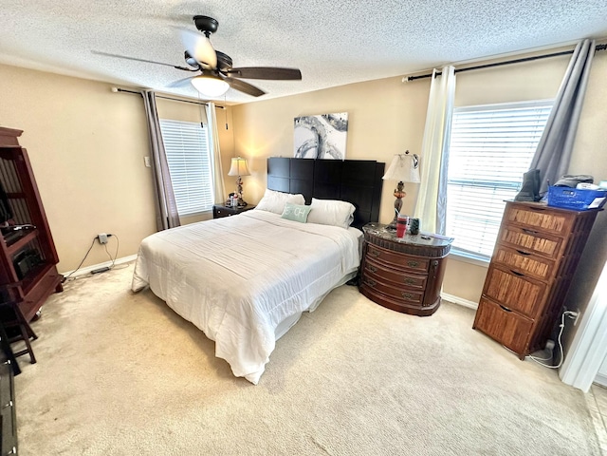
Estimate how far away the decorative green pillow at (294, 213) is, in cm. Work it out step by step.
Opposite edges: (283, 209), (308, 215)
Real size ≈ 34.2 cm
Apparent size = sqrt((308 - 283)^2 + (215 - 209)^2) = 26 px
Focal length ≈ 240 px
Depth = focal length * real size / apparent size = 240 * 34.2 / 26 = 315.7 cm
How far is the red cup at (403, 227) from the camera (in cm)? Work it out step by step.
Opposite edges: (403, 214), (400, 238)
Real size ≈ 23.5 cm
Apparent size = sqrt((403 - 400)^2 + (238 - 214)^2) = 24 px
Depth = focal length * real size / apparent size = 240 * 23.5 / 24 = 235.0 cm
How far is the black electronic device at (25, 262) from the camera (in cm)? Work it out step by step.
Opposite edges: (15, 271), (38, 251)
Real size ≈ 27.7 cm
Apparent size = sqrt((38 - 15)^2 + (271 - 251)^2) = 30 px
Depth = focal length * real size / apparent size = 240 * 27.7 / 30 = 221.6 cm
